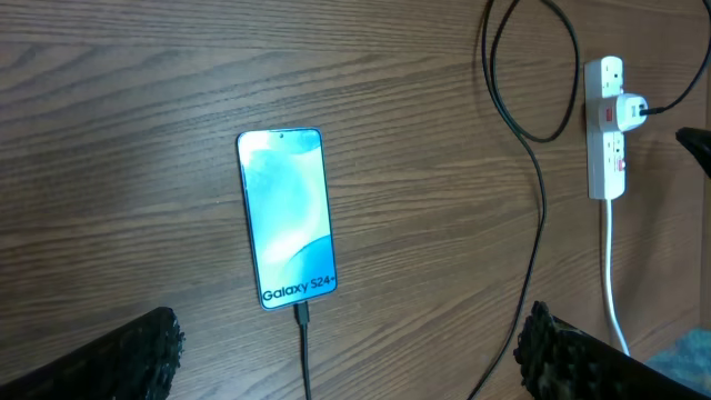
Input: Is 16 cm more than the distance from the fingertips to the phone at x=280, y=153?
Output: No.
